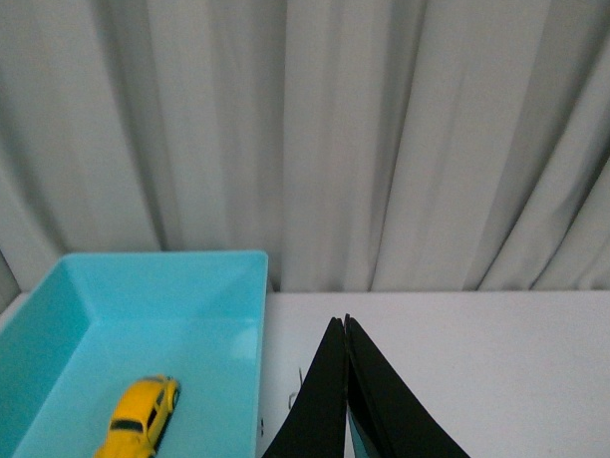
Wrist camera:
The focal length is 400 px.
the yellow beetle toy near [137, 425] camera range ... 34.7 centimeters.
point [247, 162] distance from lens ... 45.3 centimeters.
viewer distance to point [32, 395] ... 39.4 centimeters.
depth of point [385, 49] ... 38.3 centimeters.
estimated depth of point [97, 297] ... 49.2 centimeters.
